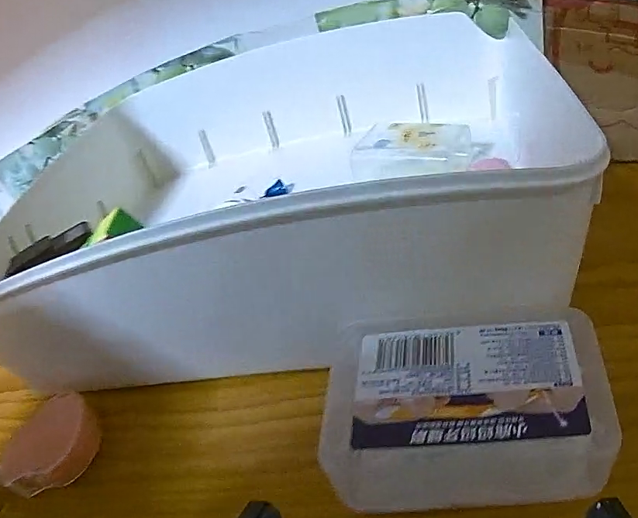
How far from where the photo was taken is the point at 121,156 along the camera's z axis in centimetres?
37.8

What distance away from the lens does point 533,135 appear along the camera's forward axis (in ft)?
0.714

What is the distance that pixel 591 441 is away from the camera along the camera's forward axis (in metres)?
0.106

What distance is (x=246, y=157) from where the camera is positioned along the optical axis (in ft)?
1.288

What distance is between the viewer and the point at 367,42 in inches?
12.75

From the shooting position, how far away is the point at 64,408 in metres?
0.212

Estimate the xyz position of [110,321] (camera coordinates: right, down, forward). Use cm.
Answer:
(-8.8, 2.1, 18.6)

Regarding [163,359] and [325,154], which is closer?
[163,359]

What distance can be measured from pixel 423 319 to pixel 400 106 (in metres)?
0.233

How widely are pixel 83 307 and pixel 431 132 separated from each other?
20.9cm

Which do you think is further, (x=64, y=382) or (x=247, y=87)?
(x=247, y=87)

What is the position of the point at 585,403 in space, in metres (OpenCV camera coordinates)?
(0.075, 0.039, 0.115)

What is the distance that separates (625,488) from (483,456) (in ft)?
0.192

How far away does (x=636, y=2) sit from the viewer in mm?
259

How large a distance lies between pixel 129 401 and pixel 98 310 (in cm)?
6.6

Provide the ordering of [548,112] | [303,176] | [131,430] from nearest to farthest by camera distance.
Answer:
1. [548,112]
2. [131,430]
3. [303,176]

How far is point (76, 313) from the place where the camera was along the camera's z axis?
0.184 m

